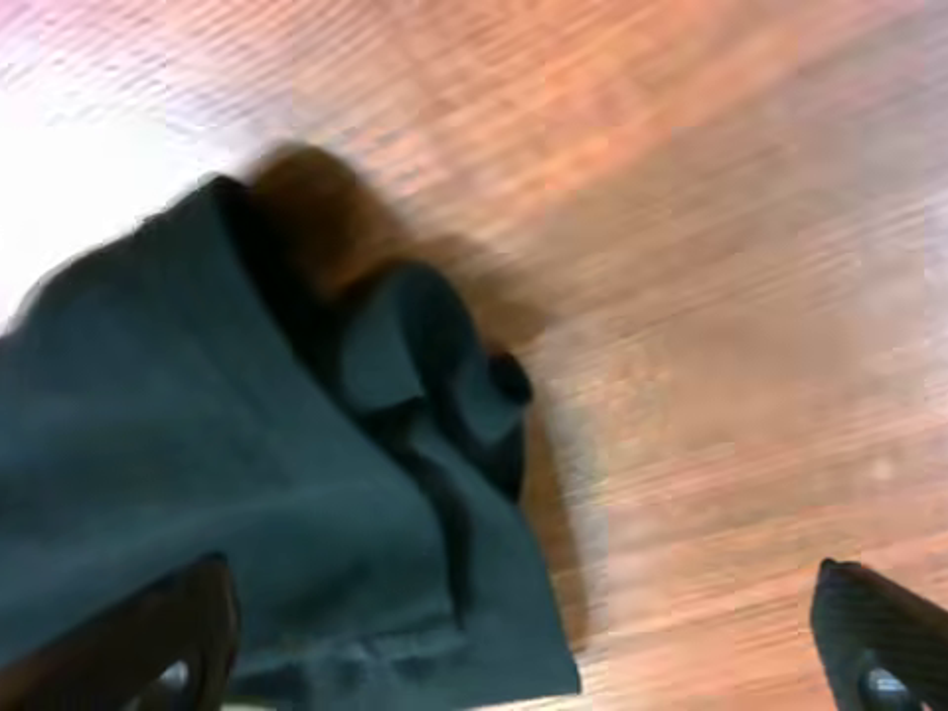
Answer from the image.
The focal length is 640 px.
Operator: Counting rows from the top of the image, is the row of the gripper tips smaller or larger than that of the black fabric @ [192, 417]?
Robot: The row number is larger for the gripper tips.
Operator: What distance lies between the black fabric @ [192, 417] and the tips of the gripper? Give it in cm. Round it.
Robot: Distance is 9cm.
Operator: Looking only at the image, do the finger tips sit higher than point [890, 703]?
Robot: Yes.
